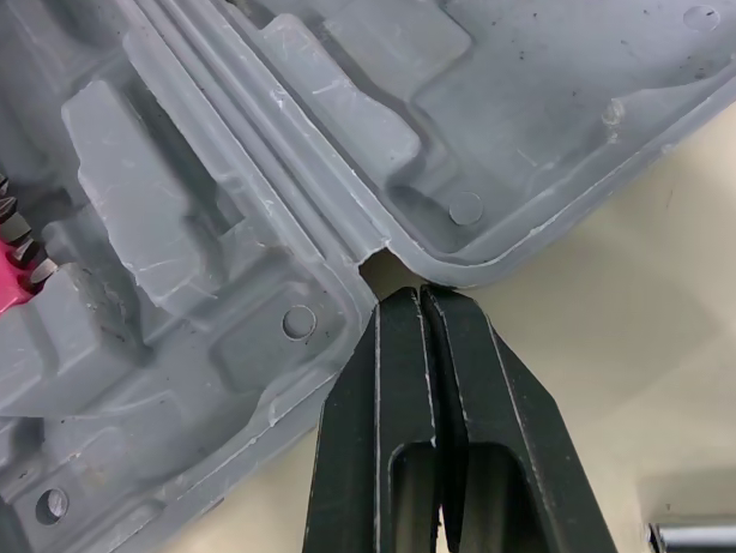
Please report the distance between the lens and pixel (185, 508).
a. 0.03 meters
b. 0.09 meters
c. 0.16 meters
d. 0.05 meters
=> b
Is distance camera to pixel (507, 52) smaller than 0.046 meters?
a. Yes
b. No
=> b
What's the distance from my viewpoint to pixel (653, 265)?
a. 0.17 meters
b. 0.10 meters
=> b
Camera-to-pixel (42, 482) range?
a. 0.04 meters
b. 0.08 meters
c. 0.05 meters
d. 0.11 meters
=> d
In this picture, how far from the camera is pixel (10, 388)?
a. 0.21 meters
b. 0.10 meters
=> b
